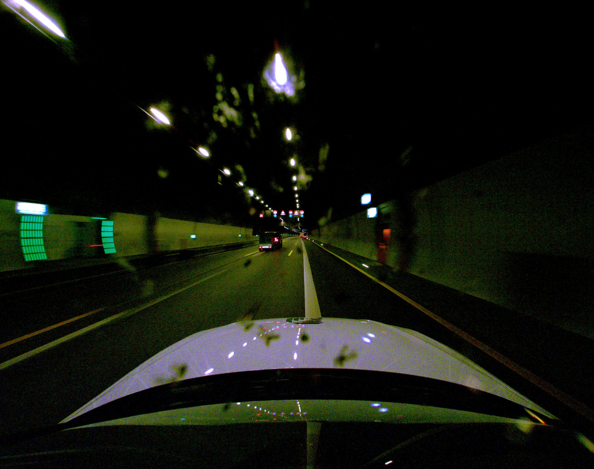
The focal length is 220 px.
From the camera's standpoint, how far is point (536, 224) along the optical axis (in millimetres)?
4024

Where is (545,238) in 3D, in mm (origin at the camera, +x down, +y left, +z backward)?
(92, -4249, -3866)

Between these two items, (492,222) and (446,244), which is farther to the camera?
(446,244)

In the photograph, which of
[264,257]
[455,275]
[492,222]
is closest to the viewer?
[492,222]

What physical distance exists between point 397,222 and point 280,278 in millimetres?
5810

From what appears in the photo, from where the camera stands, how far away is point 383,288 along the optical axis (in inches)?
238

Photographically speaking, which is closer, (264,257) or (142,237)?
(264,257)

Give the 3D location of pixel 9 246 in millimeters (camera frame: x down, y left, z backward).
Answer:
(574, 12525, -9560)

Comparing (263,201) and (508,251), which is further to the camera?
(263,201)

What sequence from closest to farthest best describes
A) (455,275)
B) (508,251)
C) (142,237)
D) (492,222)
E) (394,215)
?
(508,251) → (492,222) → (455,275) → (394,215) → (142,237)

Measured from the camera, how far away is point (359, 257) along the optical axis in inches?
543

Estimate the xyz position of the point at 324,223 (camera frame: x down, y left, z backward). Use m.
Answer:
(-1.62, -4.02, -38.44)

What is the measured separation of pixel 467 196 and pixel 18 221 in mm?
17241

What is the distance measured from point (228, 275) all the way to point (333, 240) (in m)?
22.9

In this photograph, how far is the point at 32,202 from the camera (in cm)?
992

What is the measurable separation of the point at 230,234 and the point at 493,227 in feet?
126

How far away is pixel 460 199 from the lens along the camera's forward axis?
5.83 m

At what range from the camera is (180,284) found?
22.9 feet

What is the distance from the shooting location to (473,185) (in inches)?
208

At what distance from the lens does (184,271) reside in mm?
9612

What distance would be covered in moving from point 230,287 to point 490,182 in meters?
6.79

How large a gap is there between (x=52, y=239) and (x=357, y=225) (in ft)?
59.7

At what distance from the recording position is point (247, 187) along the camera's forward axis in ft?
95.7
